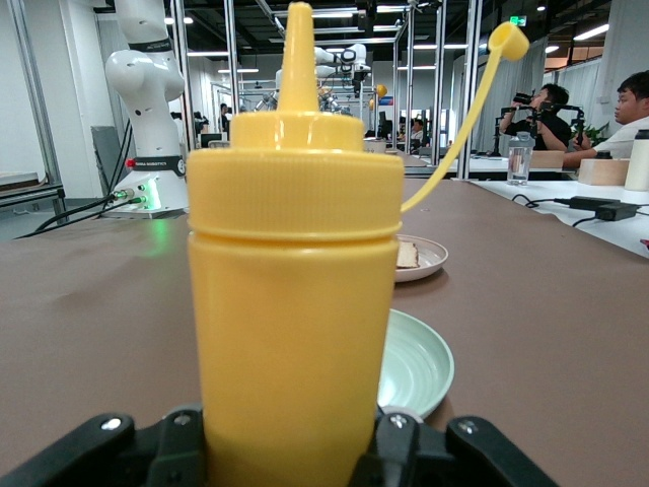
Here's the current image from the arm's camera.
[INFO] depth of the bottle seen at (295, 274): 0.08 m
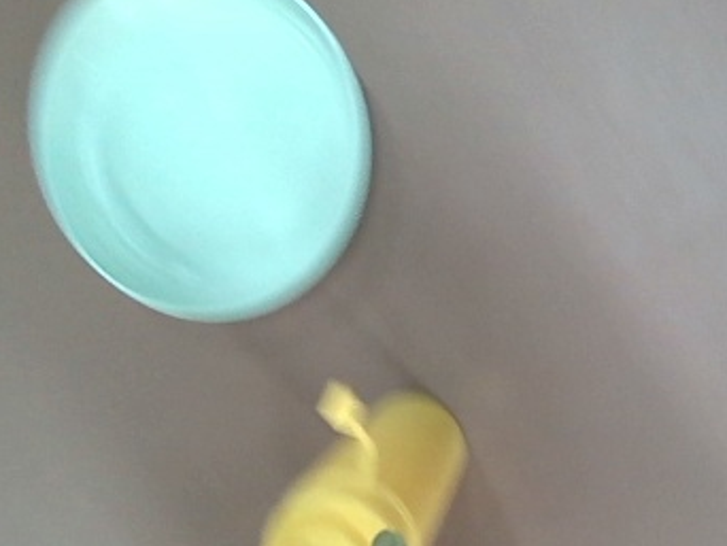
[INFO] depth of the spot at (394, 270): 0.49 m
